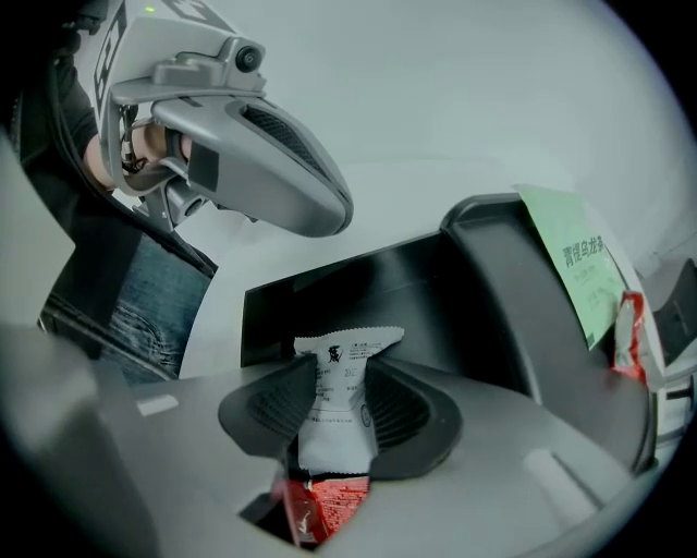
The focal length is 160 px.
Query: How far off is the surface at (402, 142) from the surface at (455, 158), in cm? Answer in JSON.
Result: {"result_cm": 11.5}
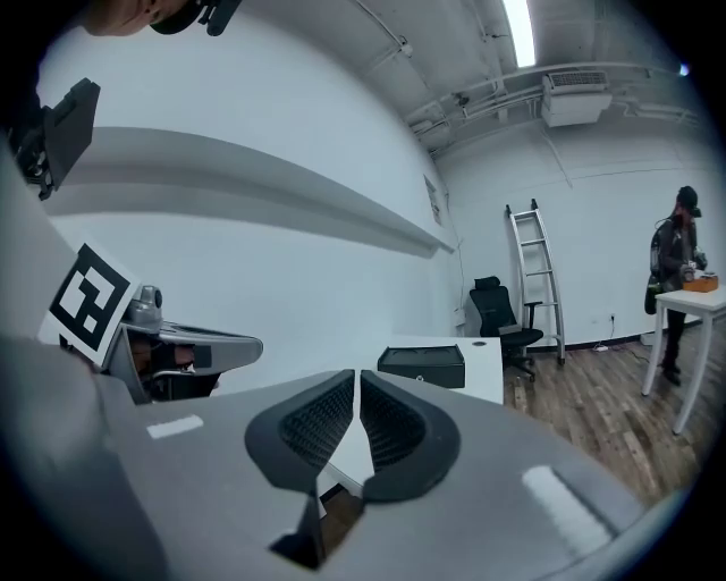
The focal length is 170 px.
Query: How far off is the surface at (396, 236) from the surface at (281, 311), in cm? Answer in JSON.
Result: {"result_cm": 102.7}
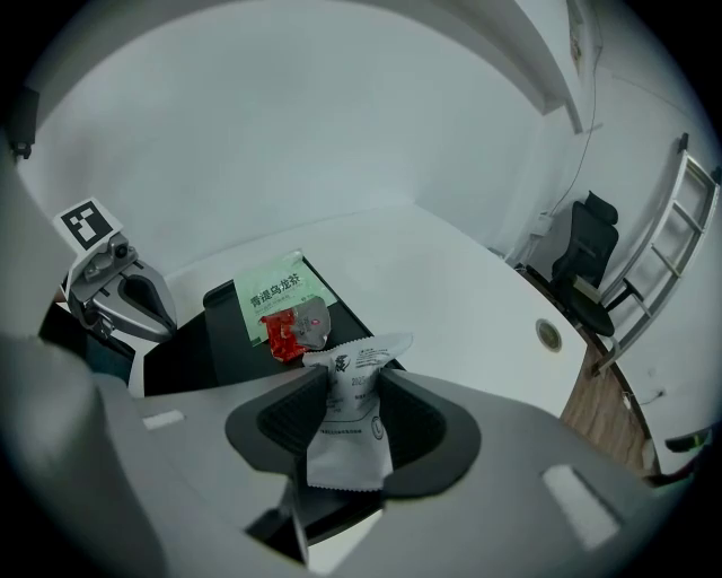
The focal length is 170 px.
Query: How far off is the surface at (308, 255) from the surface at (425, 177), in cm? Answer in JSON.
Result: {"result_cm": 46.1}
